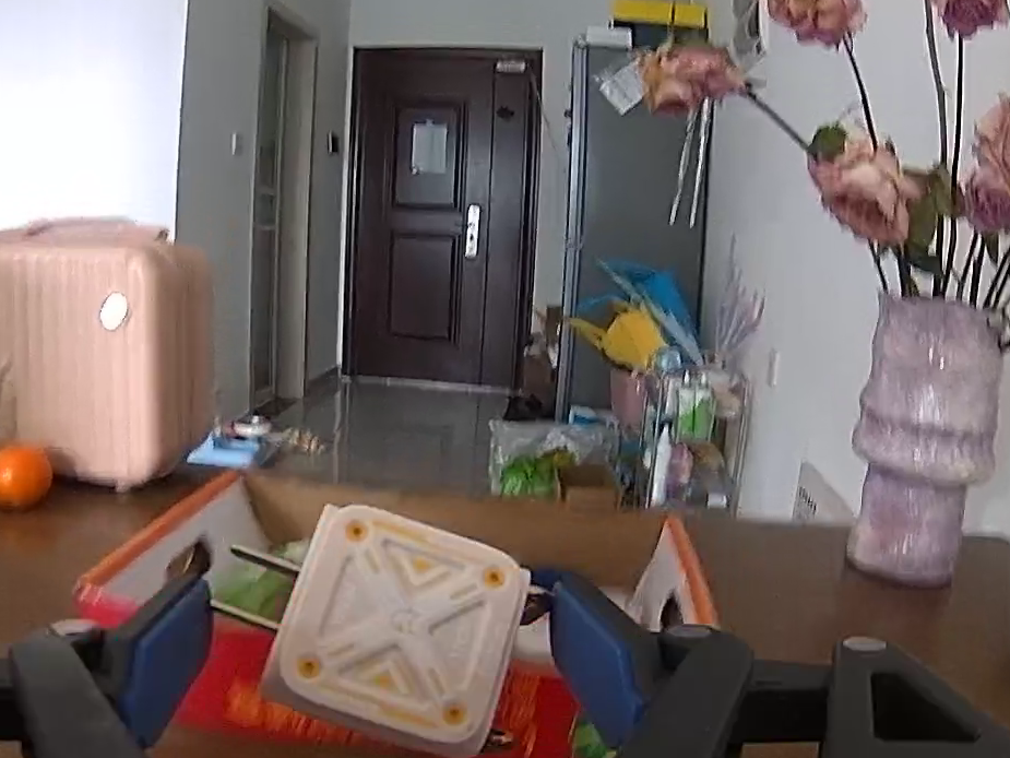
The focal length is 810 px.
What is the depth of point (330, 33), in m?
4.45
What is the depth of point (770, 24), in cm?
188.8
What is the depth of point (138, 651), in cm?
10.2
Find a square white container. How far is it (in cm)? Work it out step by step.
Location: (397, 632)
Opposite edges: (291, 595), (508, 666)
Apparent size = sqrt((508 - 291)**2 + (666 - 595)**2) = 228 px
True size ~ 3.7 cm
Depth = focal length * true size / apparent size = 810 * 3.7 / 228 = 13.1 cm
